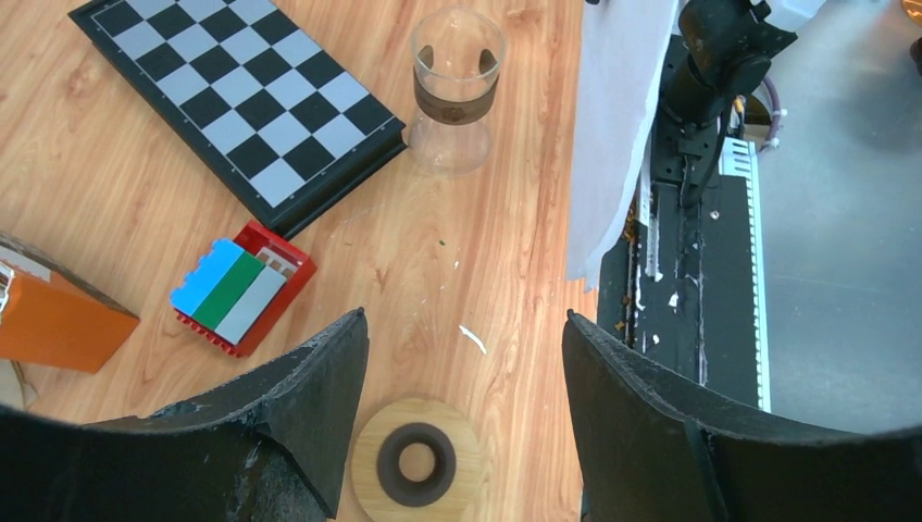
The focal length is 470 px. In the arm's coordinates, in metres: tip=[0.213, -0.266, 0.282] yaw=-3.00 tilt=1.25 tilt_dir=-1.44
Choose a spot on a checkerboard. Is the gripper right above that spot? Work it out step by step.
Checkerboard: pixel (233, 98)
Where the gripper would land: (455, 398)
Offset right in the picture ≈ -0.215 m
Offset up in the picture ≈ 0.267 m
Picture right, in the arm's axes = (cos(yaw), sin(yaw)) = (cos(-3.00), sin(-3.00)) = (-0.990, -0.141)
Picture up, in the arm's axes = (-sin(yaw), cos(yaw)) = (0.141, -0.990)
Move = offset right * picture right + offset up * picture up = -0.215 * (-0.990, -0.141) + 0.267 * (0.141, -0.990) = (0.250, -0.234) m
Target = tip + move = (0.213, -0.266) + (0.250, -0.234) = (0.463, -0.500) m
Distance to move = sqrt(0.250^2 + (-0.234)^2) = 0.342 m
Lined up (within 0.02 m)? 0.342 >= 0.02, so no
